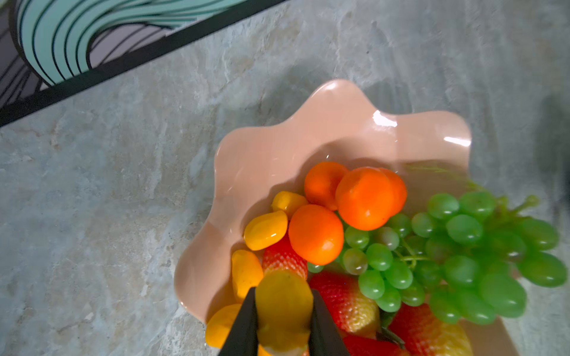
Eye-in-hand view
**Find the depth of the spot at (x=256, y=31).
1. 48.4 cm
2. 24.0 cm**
2

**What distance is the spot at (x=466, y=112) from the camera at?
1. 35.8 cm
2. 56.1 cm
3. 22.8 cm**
3

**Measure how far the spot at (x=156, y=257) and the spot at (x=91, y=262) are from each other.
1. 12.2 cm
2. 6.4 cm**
2

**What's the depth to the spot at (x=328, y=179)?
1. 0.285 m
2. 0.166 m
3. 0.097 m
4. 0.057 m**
2

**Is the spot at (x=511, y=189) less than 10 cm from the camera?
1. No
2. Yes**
1

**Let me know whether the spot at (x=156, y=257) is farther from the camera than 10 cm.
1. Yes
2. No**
1

